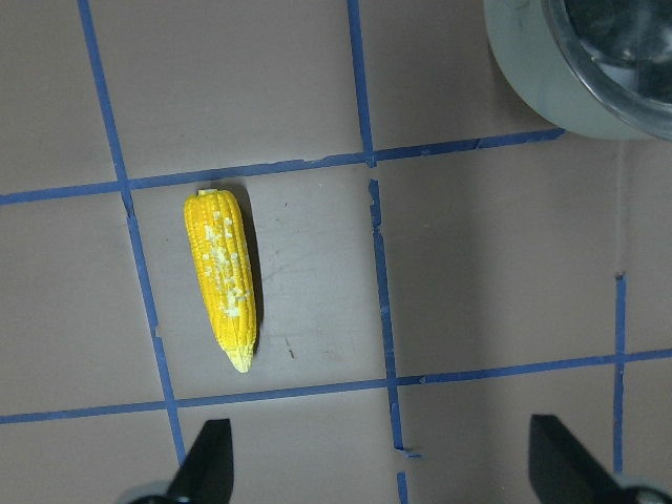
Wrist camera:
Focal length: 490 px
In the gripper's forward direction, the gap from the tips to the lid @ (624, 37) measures 25.7 cm.
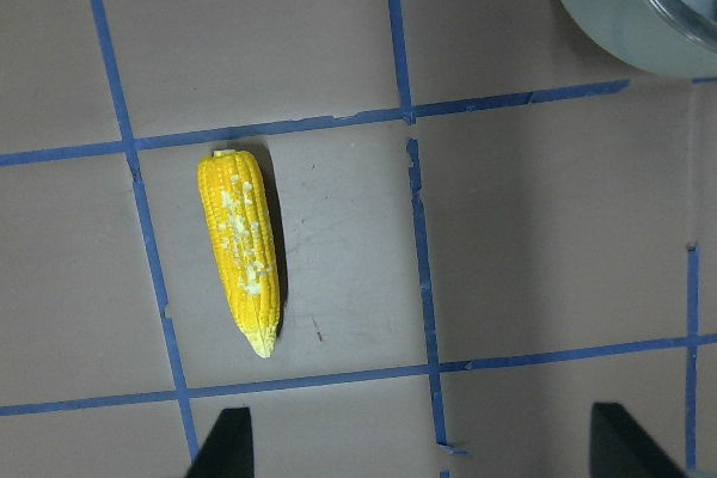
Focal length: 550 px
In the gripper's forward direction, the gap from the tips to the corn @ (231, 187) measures 27.8 cm.
